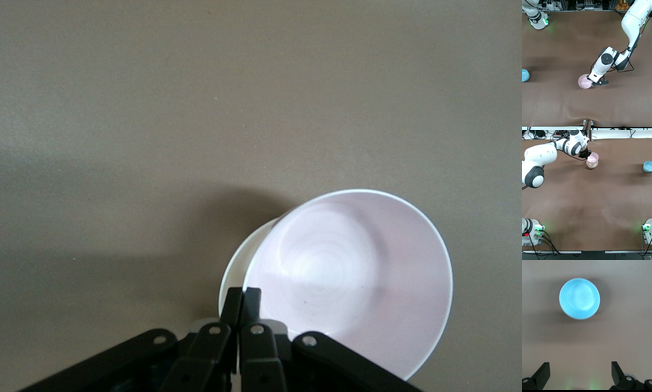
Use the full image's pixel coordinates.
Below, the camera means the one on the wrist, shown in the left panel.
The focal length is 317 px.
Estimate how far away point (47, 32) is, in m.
0.20
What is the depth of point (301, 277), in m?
0.21
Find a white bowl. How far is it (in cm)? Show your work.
Location: (238, 265)
Edges: (218, 305), (262, 224)
Size in pixels = √((262 − 218)² + (305 − 224)²) = 92 px
Actual size ≈ 6.6 cm
Depth = focal length × actual size ÷ size in pixels = 317 × 6.6 ÷ 92 = 22.7 cm
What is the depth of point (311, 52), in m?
0.25
